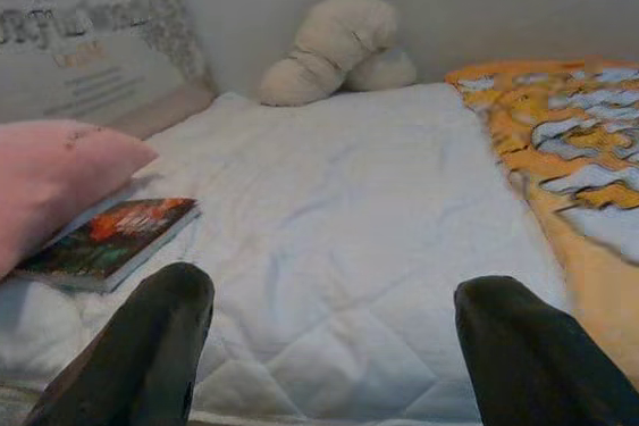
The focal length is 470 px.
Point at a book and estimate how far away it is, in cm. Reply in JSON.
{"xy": [112, 241], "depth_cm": 57.7}
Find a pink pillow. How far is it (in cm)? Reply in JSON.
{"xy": [11, 192], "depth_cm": 54.7}
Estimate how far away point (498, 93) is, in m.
1.07
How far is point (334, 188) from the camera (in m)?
0.66
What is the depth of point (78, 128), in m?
0.67
